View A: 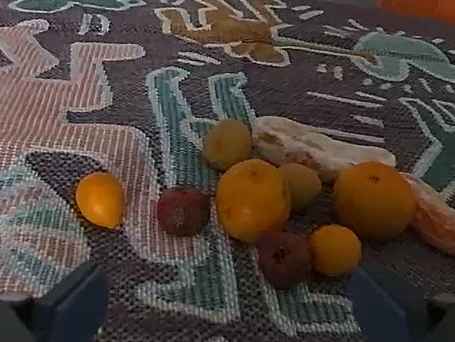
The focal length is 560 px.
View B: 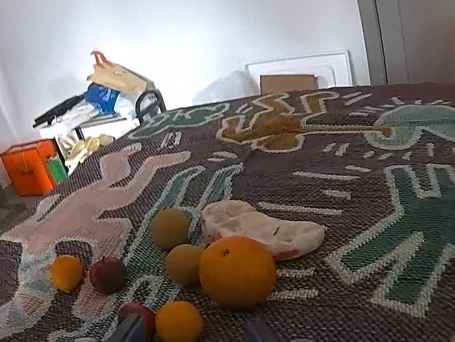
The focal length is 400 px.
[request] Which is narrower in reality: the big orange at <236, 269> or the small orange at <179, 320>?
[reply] the small orange
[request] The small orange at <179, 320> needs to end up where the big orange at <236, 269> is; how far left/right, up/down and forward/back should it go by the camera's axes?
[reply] right by 0.029 metres, up by 0.026 metres and forward by 0.003 metres
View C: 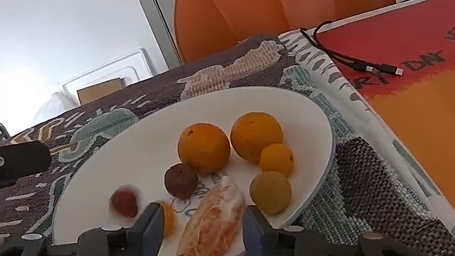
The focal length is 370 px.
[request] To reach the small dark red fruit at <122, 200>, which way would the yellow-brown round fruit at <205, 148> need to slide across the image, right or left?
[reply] left
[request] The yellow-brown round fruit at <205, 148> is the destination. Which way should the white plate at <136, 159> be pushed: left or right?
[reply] right
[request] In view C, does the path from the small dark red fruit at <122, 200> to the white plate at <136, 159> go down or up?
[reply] up
